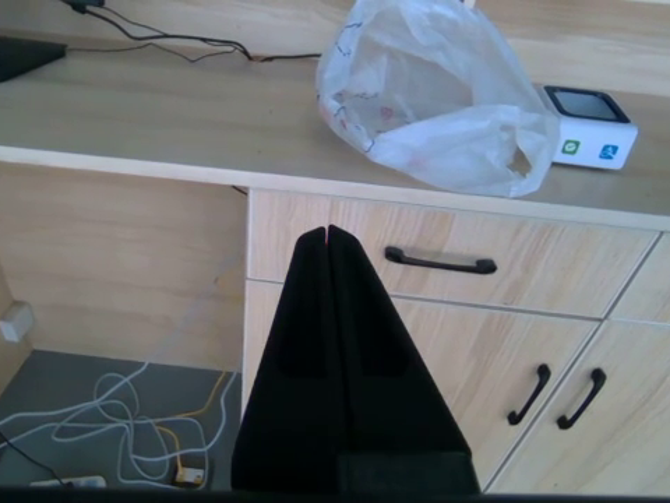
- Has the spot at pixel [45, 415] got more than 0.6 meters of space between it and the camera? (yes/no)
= Yes.
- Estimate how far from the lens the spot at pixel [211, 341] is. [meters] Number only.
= 1.40
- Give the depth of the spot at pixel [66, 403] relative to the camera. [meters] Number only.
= 1.29
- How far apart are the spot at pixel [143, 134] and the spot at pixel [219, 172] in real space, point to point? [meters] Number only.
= 0.12
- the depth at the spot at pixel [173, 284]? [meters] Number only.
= 1.26
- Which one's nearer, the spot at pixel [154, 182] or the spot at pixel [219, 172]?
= spot at pixel [219, 172]
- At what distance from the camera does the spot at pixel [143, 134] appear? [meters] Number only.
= 0.52
